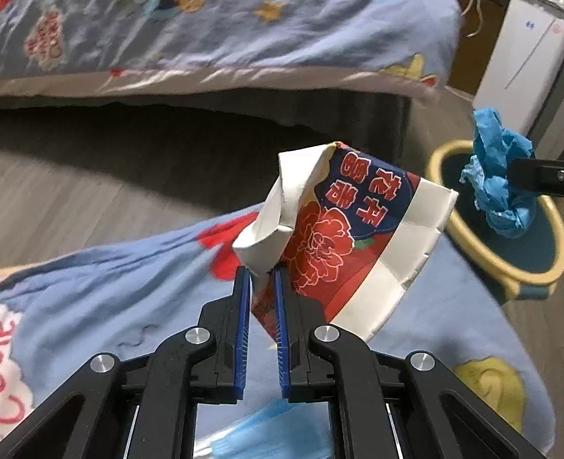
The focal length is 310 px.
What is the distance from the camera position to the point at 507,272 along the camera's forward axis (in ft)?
0.904

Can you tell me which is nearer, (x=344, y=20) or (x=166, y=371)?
(x=166, y=371)

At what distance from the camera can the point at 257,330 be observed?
9.93 inches

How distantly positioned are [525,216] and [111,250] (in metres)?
0.330

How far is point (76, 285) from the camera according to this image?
0.231 metres

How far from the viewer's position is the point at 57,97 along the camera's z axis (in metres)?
0.587

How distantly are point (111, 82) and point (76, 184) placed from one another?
0.863ft

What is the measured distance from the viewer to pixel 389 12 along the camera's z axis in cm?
33.2

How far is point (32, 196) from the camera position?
0.569 metres

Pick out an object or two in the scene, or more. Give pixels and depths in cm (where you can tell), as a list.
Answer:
- bed (182,10): 42.1 cm
- white appliance (540,66)

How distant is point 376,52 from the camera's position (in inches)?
13.82

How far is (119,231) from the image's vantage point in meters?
0.557

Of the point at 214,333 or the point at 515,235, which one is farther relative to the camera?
the point at 515,235

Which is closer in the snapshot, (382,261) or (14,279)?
(382,261)

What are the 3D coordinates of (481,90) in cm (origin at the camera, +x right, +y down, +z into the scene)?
(80.9, -52.6, 96.1)

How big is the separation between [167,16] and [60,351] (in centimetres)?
53.4

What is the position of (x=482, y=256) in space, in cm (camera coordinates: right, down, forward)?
(21.9, 3.5, 29.0)

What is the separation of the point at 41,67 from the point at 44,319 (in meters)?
0.636
